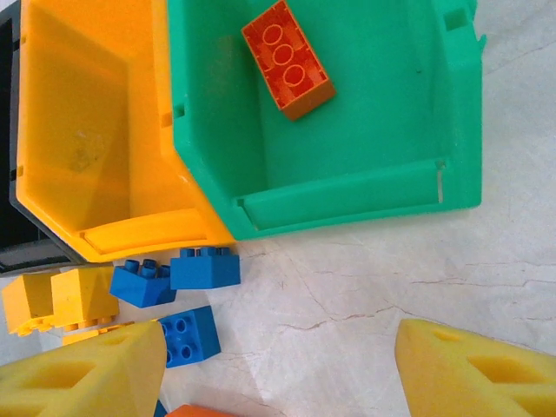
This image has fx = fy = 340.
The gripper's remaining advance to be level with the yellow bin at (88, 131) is 169 mm.
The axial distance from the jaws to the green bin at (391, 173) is 70 mm.
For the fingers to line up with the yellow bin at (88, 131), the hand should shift 133 mm to the left.
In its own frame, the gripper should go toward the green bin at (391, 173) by 48 mm to the right and 22 mm up.
